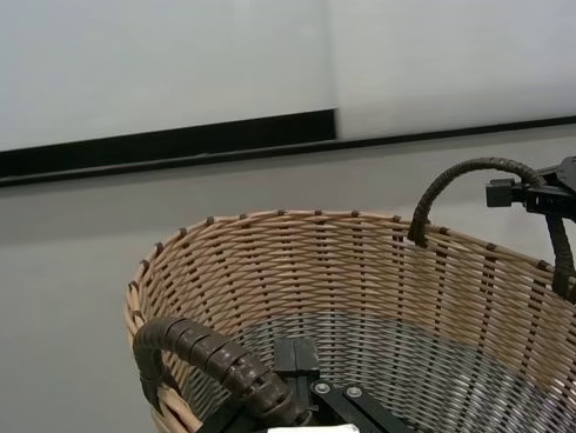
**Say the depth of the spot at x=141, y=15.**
The camera is 58.8 cm from the spot at x=141, y=15.

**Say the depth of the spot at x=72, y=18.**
The camera is 58.8 cm from the spot at x=72, y=18.

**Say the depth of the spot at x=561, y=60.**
The camera is 79.9 cm from the spot at x=561, y=60.

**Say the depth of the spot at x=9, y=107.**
The camera is 63.3 cm from the spot at x=9, y=107.

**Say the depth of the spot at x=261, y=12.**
The camera is 58.8 cm from the spot at x=261, y=12.

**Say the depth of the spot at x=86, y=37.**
The camera is 59.7 cm from the spot at x=86, y=37.

